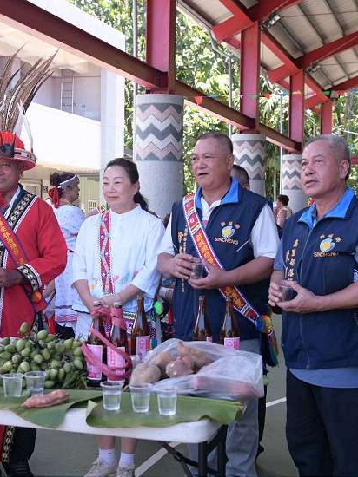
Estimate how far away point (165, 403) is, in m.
2.100
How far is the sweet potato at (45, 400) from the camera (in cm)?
220.7
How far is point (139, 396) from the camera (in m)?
2.139
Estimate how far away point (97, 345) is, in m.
2.539
